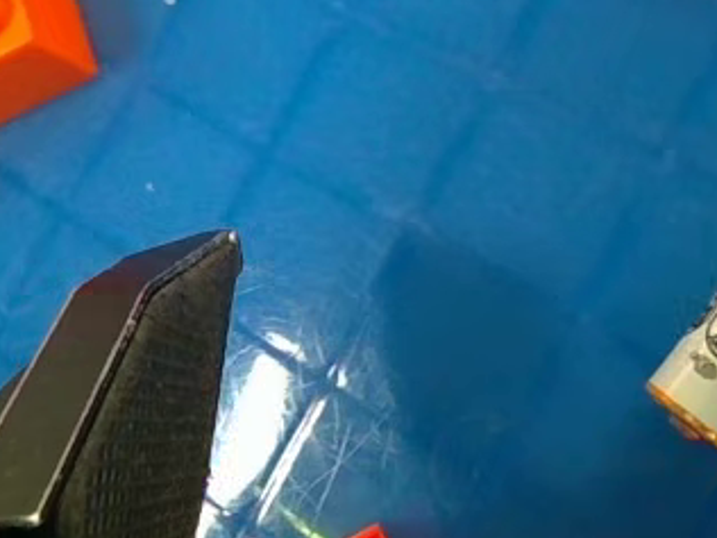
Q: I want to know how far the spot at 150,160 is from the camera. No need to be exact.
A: 6 inches
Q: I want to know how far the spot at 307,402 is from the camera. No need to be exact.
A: 5 inches
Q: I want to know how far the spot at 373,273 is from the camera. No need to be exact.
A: 5 inches
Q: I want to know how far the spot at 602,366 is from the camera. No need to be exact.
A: 5 inches
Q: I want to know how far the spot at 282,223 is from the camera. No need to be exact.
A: 5 inches
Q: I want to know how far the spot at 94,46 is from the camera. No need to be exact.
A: 6 inches
